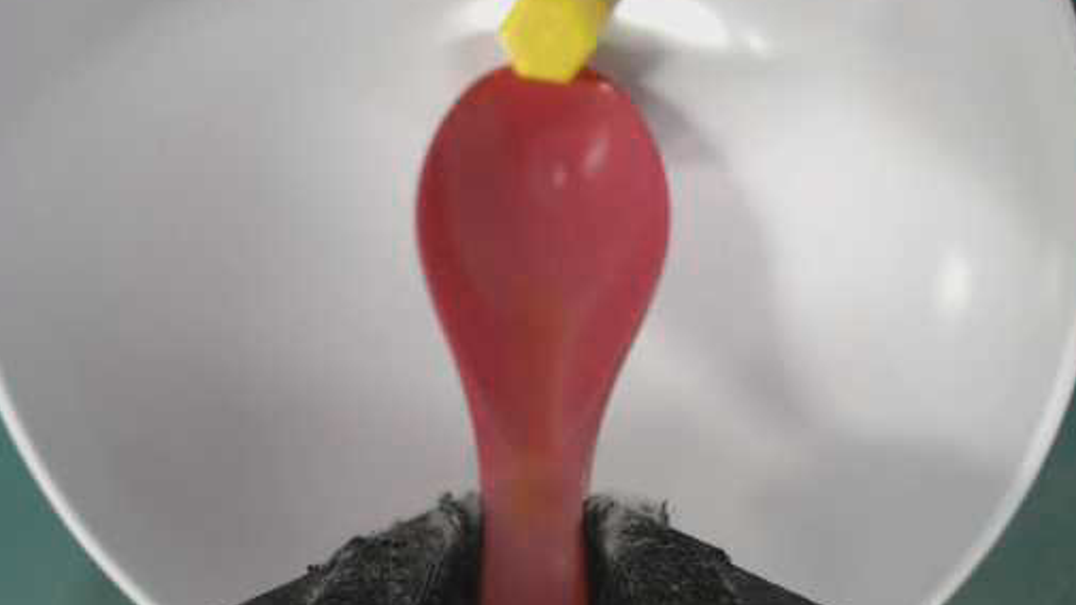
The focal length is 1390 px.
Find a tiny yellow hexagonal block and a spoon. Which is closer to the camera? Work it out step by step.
Tiny yellow hexagonal block: pixel (550, 30), depth ≈ 20.2 cm
Spoon: pixel (531, 295), depth ≈ 17.9 cm
Compare the depths: 17.9 < 20.2
Closer to the camera: spoon
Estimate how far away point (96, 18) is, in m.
0.216
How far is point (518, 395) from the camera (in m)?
0.173
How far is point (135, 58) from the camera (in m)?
0.224
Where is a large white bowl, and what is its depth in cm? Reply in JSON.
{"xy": [190, 116], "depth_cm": 23.3}
